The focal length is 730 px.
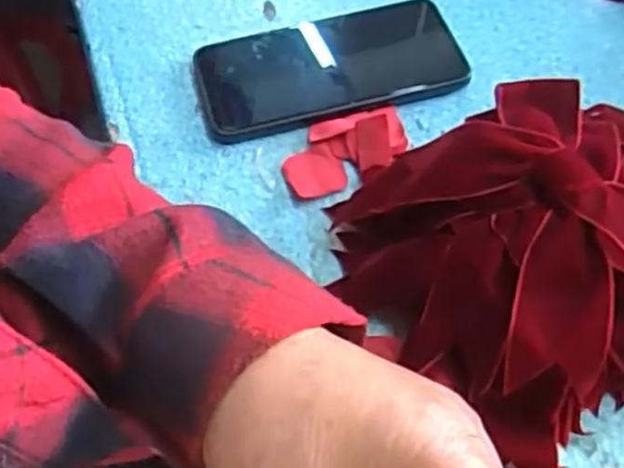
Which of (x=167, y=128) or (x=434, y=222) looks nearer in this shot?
(x=434, y=222)

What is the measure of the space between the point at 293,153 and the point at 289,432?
0.255m

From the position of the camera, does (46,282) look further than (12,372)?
Yes

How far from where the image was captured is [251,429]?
0.661 feet

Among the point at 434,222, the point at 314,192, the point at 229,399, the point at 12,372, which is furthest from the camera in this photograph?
the point at 314,192

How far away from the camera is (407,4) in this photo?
0.482m

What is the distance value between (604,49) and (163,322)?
1.233 feet

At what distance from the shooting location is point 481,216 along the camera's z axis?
341 mm

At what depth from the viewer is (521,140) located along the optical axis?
0.330 m

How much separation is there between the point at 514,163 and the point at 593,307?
0.070 meters

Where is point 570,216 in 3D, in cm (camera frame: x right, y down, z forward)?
(11.1, -0.8, 31.9)

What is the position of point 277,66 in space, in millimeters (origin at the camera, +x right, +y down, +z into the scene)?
(-22, -106, 456)

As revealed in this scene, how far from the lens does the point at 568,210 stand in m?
0.319

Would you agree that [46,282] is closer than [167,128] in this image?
Yes

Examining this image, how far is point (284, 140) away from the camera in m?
0.435

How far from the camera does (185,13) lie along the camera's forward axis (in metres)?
0.493

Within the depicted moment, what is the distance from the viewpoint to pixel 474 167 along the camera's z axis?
0.334 meters

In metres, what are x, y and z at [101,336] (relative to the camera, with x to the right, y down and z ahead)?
(-0.067, 0.033, 0.231)

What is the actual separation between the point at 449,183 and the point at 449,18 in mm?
189

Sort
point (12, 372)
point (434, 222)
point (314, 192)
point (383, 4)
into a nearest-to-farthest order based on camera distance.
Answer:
point (12, 372), point (434, 222), point (314, 192), point (383, 4)

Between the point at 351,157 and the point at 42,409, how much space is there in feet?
0.882

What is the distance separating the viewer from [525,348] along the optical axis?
30.6cm

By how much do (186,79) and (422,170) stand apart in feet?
0.611
